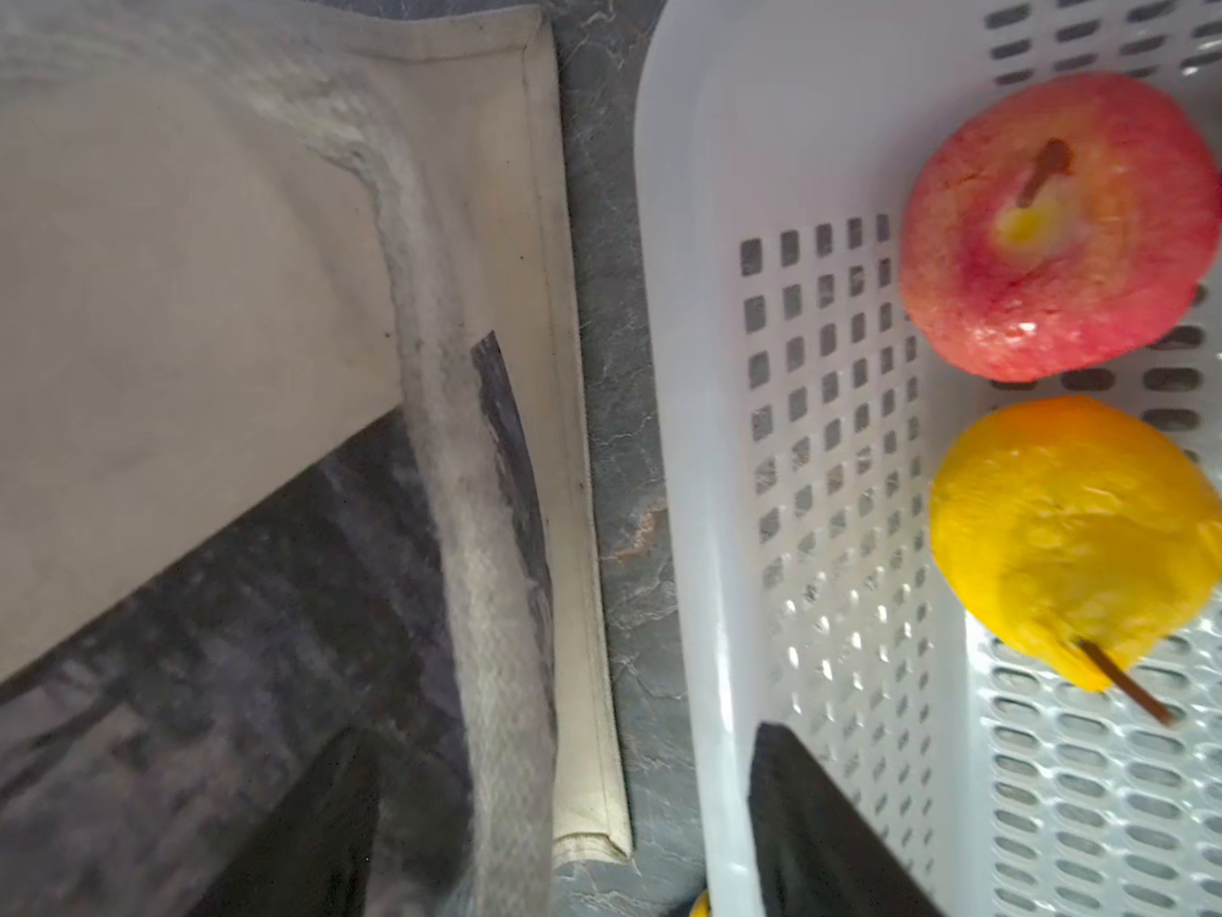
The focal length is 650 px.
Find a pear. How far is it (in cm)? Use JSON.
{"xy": [1078, 526], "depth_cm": 13.2}
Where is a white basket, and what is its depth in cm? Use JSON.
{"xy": [709, 339], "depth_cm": 12.1}
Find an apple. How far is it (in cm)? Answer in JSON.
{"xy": [1058, 228], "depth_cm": 12.4}
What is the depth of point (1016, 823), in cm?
20.3
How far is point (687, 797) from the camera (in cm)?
29.1
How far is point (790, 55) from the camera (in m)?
0.110
